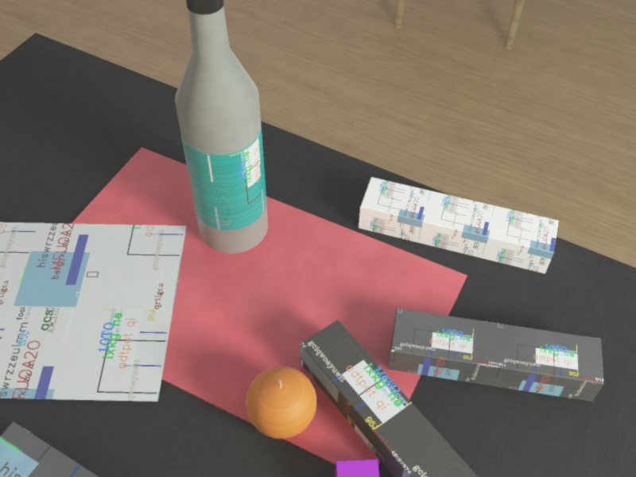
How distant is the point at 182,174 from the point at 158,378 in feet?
0.86

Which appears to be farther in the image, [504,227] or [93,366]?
[504,227]

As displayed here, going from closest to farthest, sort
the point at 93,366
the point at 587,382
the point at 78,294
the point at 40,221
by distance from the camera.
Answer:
the point at 587,382 → the point at 93,366 → the point at 78,294 → the point at 40,221

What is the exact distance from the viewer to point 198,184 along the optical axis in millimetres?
734

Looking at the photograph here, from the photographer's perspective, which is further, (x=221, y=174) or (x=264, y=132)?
(x=264, y=132)

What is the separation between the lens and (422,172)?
217.3 cm

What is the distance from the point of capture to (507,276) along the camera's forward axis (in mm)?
794

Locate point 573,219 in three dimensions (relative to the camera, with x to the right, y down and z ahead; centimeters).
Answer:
(70.2, -5.4, 206.9)

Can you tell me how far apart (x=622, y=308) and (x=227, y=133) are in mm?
436

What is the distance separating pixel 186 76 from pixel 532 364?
1.320 feet

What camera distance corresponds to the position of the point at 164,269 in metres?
0.79

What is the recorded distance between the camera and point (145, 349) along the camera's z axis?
73.3 centimetres

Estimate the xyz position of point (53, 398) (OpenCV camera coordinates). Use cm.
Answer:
(-24.6, 14.9, 70.0)

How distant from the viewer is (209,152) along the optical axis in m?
0.69

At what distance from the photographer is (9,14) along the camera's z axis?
2.62 m

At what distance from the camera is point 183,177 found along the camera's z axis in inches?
34.41

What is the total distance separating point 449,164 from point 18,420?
1686 mm
